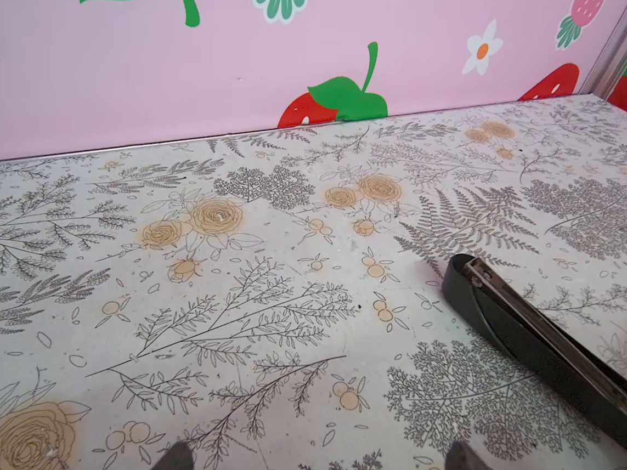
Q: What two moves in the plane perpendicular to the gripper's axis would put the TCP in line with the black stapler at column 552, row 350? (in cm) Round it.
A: 13 to the right and 5 down
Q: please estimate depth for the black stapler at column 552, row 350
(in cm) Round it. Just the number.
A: 20
